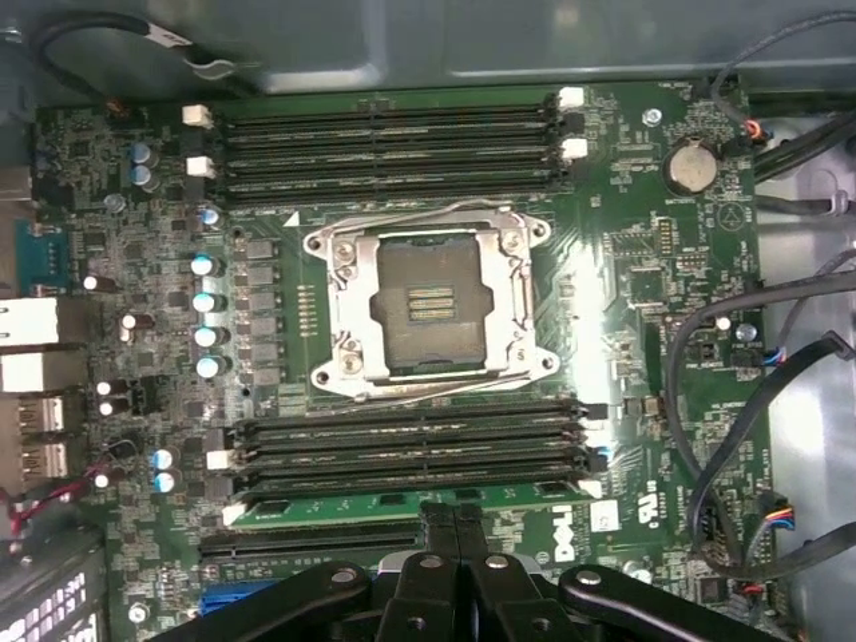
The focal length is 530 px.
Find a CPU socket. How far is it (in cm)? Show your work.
Position in the image: (432, 308)
Edge pixels: (330, 308), (533, 296)
Size in the image = √((533 − 330)² + (308 − 296)²) = 203 px
Actual size ≈ 8.5 cm
Distance = focal length × actual size / size in the image = 530 × 8.5 / 203 = 22.2 cm
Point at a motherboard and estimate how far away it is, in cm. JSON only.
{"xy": [369, 306], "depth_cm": 21.8}
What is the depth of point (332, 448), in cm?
21.9
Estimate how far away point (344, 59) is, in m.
0.205
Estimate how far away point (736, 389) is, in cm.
22.5
